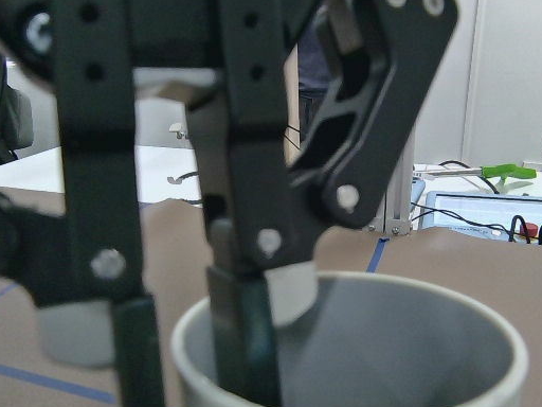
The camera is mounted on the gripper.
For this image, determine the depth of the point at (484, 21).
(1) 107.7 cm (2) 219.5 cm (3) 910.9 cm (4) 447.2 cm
2

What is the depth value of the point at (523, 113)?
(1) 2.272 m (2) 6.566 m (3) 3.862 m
1

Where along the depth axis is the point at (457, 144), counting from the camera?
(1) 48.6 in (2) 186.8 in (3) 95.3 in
3

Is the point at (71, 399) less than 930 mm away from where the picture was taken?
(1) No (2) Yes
2

